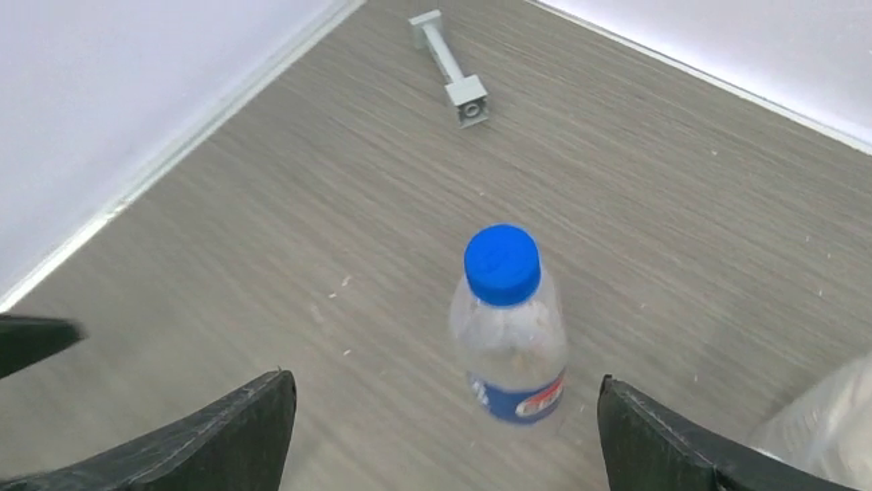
In the image, to move the bottle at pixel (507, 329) to the blue cap at pixel (499, 255), is the direction down or up?

up

Given a maximum jaw aperture of 69 mm, is the blue cap at pixel (499, 255) too wide to be grasped between the jaws? (yes/no)

No

